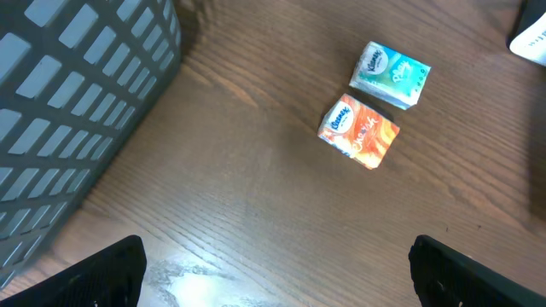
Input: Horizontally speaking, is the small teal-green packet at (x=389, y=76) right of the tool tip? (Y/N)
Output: Y.
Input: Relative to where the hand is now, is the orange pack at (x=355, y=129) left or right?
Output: Right.
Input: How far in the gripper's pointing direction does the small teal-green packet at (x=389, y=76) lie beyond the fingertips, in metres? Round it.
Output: ~0.24 m.
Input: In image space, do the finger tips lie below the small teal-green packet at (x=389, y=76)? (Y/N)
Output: Y.
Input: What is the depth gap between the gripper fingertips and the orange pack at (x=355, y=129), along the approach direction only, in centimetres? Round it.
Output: ~21 cm.
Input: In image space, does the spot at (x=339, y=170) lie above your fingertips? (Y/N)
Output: Y.
